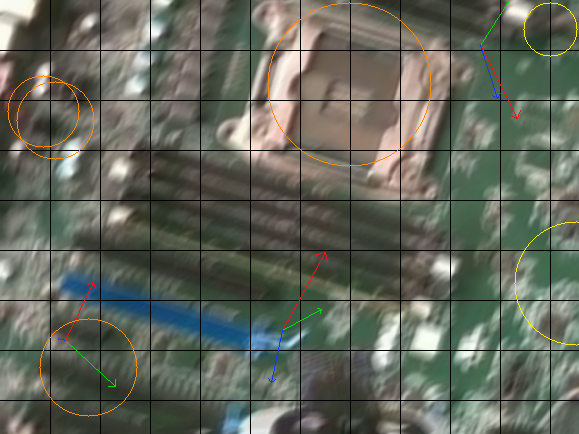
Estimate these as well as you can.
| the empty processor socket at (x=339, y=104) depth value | 0.311 m |
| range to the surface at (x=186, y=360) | 0.328 m |
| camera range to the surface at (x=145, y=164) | 0.310 m |
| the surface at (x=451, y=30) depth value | 0.307 m |
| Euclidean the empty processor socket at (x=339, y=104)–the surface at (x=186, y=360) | 0.139 m |
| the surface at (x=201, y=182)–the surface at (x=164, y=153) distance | 0.021 m |
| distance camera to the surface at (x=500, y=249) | 0.320 m |
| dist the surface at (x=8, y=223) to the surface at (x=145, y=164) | 0.073 m |
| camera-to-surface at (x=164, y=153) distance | 0.312 m |
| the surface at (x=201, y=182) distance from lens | 0.315 m |
